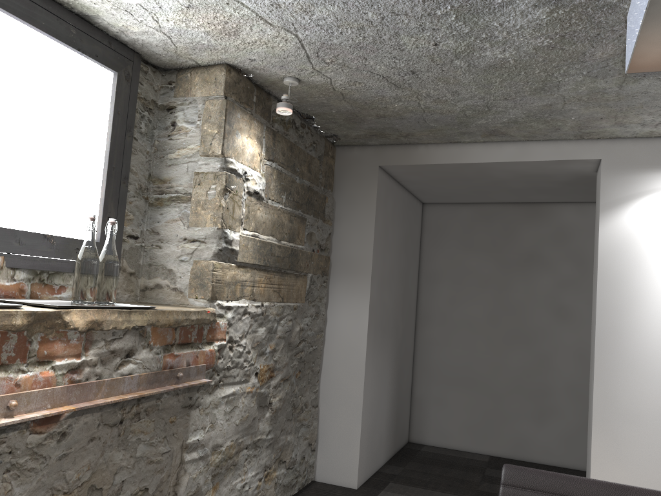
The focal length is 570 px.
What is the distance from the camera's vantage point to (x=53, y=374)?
1.65m

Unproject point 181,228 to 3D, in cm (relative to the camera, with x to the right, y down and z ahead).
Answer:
(-65, -9, 251)

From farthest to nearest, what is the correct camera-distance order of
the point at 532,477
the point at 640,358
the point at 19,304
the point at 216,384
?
the point at 640,358, the point at 216,384, the point at 19,304, the point at 532,477

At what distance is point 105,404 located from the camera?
5.81 feet

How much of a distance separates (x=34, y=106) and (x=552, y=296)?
3.82m

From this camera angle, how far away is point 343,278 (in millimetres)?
3670

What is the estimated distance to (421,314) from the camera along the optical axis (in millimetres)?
4837

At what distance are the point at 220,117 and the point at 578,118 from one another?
1790 mm

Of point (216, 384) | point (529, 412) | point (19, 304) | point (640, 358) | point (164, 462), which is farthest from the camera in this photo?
point (529, 412)

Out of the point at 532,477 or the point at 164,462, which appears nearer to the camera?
the point at 532,477

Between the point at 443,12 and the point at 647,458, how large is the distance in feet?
8.18

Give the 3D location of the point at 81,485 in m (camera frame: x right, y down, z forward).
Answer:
(-0.77, 0.74, 1.78)

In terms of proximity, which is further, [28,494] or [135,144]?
[135,144]

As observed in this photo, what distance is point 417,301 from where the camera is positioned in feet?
15.9

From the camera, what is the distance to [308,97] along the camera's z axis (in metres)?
2.89

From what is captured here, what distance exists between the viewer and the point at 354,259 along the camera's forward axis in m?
3.66

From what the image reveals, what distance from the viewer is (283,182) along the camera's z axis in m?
3.04

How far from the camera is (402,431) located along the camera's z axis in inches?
179

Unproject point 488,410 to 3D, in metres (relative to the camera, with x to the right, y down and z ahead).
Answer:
(1.26, 1.29, 4.56)

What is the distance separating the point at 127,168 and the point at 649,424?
2876mm

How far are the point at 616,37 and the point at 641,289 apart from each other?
61.1 inches

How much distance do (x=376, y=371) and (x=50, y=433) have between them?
244 centimetres

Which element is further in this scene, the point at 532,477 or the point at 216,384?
the point at 216,384
